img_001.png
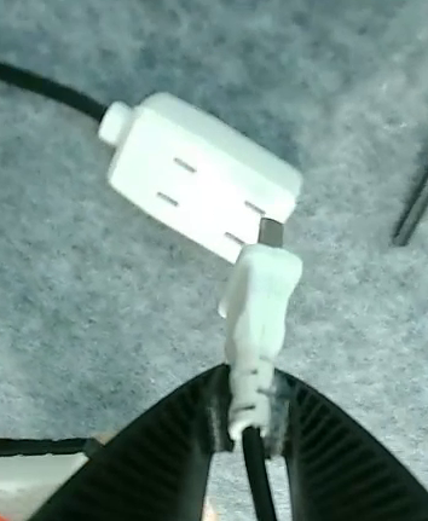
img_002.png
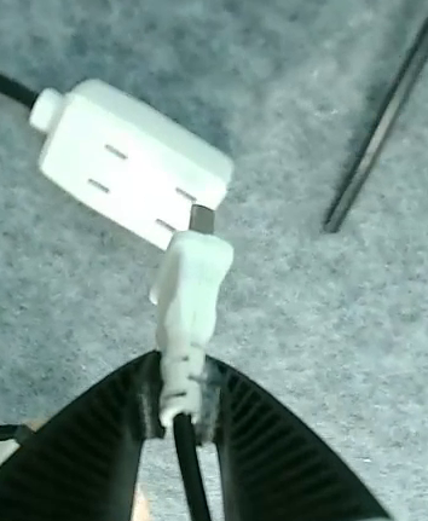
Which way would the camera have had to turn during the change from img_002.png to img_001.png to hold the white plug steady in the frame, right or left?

right

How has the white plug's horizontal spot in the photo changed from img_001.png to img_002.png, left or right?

left

